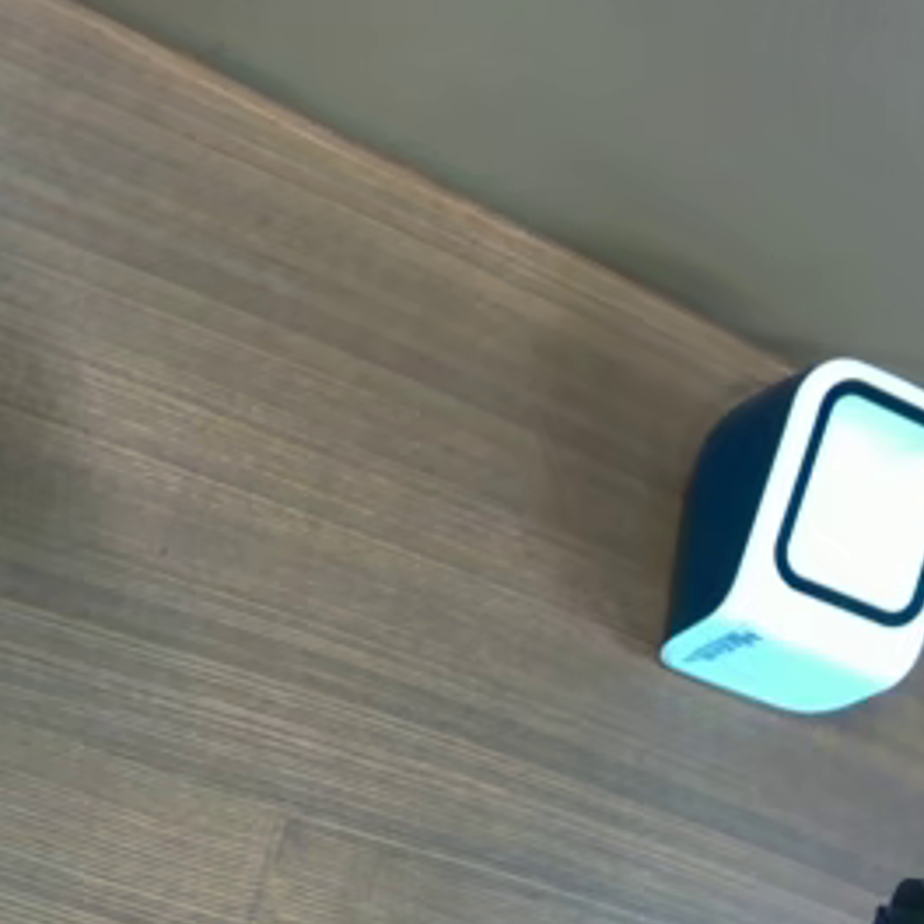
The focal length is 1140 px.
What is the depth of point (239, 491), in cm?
43.0
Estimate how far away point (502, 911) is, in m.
0.419
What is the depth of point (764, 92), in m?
0.418
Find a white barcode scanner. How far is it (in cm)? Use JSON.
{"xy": [834, 484], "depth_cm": 42.7}
